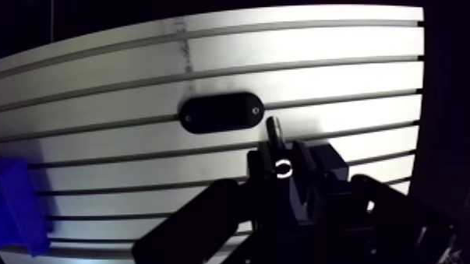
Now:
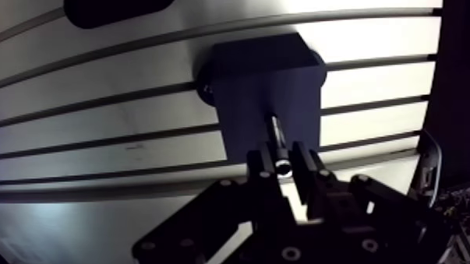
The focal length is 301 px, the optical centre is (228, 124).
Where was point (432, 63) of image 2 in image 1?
[412, 155]
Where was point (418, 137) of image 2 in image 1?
hidden
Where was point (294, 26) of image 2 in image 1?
[327, 140]
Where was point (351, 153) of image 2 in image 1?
hidden
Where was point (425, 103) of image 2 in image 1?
[408, 182]
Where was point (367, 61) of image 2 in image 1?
[369, 159]
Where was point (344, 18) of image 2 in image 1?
[357, 133]
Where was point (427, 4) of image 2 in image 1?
[409, 118]
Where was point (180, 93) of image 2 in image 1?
hidden
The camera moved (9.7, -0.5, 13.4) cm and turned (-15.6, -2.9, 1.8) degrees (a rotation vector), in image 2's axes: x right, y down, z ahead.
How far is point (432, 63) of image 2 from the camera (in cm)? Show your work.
Same point in image 1: (412, 155)
Lens distortion: too large to triangulate
Estimated depth ≈ 25.9 cm
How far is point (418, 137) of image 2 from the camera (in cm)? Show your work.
Same point in image 1: hidden, so can't triangulate
Estimated depth ≈ 31.7 cm
